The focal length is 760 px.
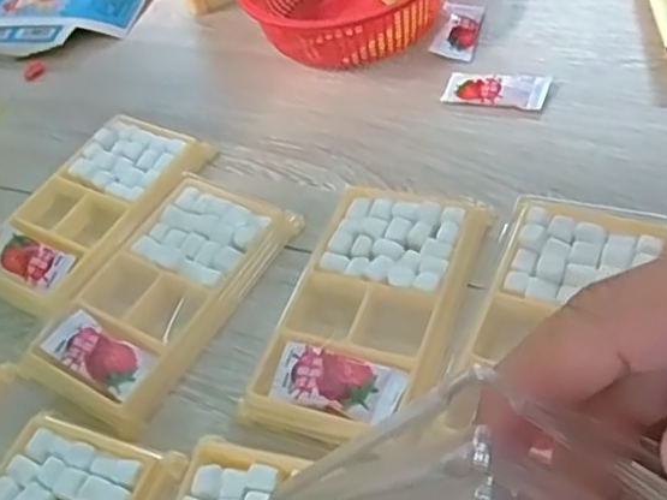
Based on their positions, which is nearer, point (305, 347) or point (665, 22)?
point (305, 347)

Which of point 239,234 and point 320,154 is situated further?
point 320,154

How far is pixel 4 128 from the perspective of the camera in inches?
19.91

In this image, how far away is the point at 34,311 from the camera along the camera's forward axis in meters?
0.390

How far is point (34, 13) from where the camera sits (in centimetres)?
56.6

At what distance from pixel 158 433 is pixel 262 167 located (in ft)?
0.534

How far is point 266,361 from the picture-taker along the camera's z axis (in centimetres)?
33.7

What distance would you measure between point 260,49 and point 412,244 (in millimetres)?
208

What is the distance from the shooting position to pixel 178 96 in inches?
19.27

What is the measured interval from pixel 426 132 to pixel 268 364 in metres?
0.163

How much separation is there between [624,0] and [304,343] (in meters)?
0.298

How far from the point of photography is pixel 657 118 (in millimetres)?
392

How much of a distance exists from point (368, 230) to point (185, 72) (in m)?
0.209

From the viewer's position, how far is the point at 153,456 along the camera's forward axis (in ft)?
1.061

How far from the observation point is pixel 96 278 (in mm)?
382

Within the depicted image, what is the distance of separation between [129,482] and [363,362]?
0.108 m

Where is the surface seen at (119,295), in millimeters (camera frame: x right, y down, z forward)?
(-105, 22, 375)

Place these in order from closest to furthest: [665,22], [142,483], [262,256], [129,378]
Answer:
[142,483] → [129,378] → [262,256] → [665,22]

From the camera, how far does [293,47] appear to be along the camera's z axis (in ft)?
1.570

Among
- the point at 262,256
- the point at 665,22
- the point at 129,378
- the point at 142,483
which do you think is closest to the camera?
the point at 142,483

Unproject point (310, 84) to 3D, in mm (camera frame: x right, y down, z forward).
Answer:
(-14, -101, 466)

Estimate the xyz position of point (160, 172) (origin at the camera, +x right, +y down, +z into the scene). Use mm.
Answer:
(-96, -43, 425)

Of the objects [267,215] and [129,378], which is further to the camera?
[267,215]
